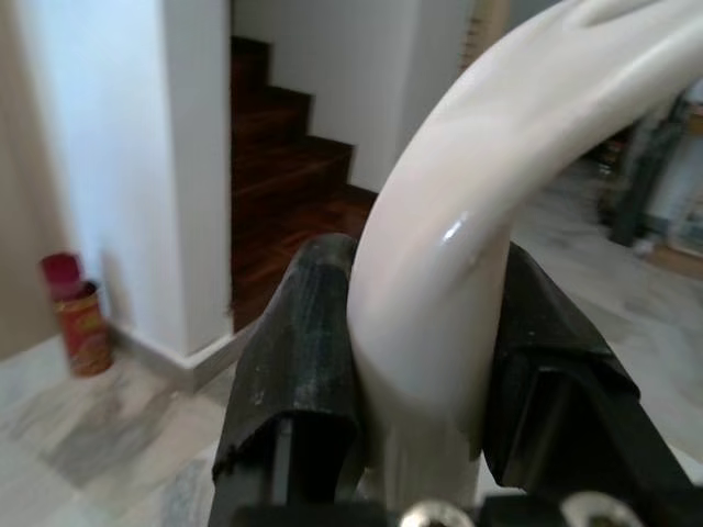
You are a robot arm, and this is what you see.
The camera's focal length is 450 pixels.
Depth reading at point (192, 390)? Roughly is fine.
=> 41 inches.
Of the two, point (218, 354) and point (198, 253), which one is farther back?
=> Point (218, 354).
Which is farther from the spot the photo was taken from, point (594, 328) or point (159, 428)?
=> Point (159, 428).
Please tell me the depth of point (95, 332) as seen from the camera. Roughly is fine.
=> 40 inches.
